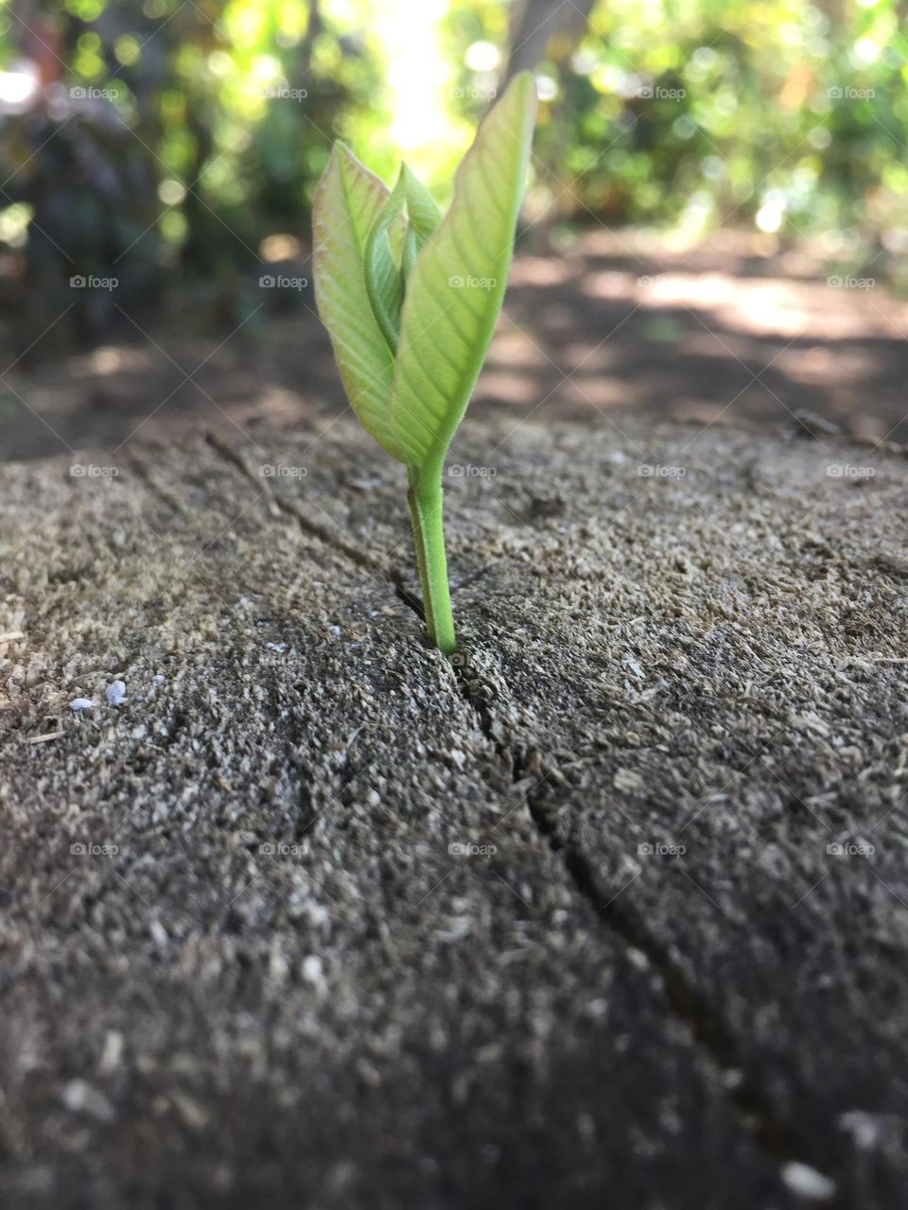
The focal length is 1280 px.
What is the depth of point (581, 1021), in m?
0.11
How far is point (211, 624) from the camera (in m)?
0.16
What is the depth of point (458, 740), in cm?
14.2
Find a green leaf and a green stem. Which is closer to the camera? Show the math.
Green leaf: at (462, 284), depth ≈ 12.7 cm
Green stem: at (431, 554), depth ≈ 14.9 cm
Comparison: 12.7 < 14.9
Closer to the camera: green leaf
